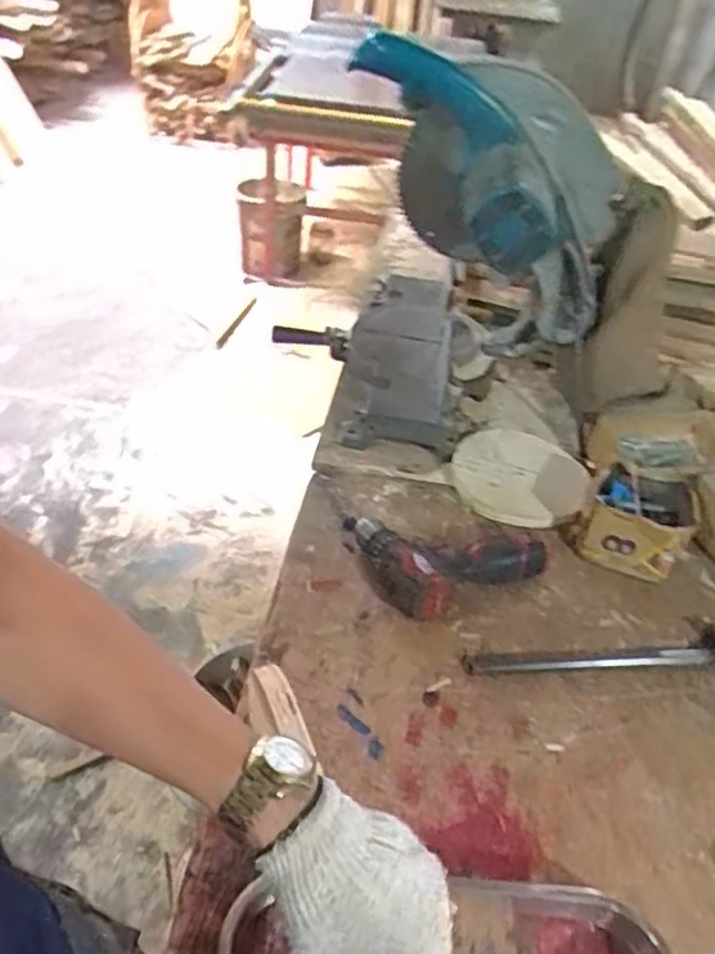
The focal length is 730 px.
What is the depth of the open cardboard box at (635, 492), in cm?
92.9
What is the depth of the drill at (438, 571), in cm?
83.1
